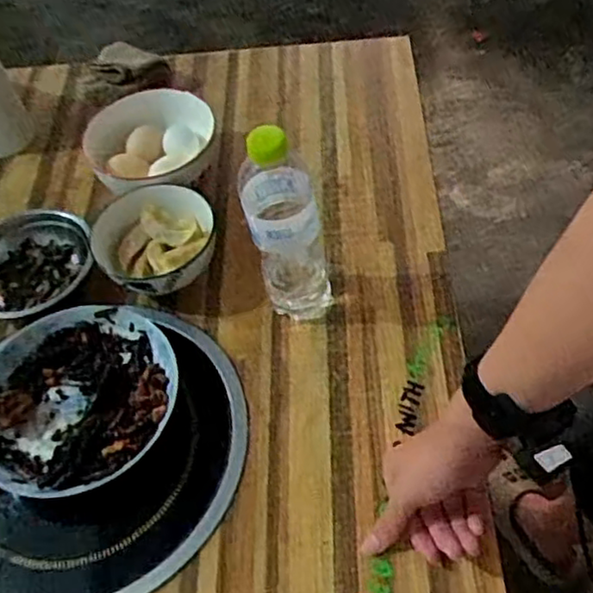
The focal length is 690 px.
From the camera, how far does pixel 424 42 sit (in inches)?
81.92

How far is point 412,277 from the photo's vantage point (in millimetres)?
743

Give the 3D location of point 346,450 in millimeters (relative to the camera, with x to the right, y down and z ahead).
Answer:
(46, 140, 626)

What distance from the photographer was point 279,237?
1.983 ft

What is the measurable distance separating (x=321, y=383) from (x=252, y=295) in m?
0.141

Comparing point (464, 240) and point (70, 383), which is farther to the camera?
point (464, 240)

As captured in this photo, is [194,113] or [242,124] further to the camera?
[242,124]

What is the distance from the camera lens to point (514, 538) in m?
1.240

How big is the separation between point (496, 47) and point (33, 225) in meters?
1.785

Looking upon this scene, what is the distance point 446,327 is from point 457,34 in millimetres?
1678

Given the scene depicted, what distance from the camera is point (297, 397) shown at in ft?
2.185

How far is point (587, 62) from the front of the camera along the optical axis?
2.173 meters

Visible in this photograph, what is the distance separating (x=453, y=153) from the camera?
6.464 feet

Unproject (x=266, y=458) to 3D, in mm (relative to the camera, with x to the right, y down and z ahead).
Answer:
(-27, 148, 633)

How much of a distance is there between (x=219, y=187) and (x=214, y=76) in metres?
0.283

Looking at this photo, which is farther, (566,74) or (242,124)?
(566,74)

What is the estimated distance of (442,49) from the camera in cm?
210.6

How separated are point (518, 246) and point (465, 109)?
0.499m

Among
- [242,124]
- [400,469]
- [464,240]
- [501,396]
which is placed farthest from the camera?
[464,240]

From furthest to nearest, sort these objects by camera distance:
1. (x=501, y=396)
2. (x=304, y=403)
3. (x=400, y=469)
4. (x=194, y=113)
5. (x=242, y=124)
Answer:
(x=242, y=124) > (x=194, y=113) > (x=304, y=403) > (x=400, y=469) > (x=501, y=396)

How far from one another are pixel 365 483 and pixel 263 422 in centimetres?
11.3

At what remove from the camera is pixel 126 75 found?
3.025 ft

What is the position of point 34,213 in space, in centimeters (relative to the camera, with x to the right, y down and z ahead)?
(-30.1, -9.6, 80.5)
